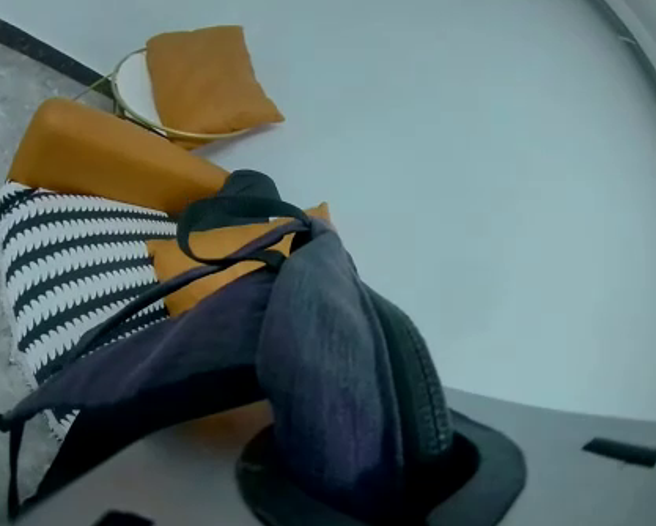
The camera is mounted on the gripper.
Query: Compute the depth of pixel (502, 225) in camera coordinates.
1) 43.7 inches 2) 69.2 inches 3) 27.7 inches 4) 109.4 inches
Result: 3
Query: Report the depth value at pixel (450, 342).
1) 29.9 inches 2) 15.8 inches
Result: 1
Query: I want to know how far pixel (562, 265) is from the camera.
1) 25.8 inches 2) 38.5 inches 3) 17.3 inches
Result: 1
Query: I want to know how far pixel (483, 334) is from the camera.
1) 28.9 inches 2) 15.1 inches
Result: 1
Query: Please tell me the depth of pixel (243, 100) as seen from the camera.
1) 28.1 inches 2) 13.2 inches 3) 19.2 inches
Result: 1
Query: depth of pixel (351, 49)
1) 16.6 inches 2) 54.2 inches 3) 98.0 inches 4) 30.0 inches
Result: 4
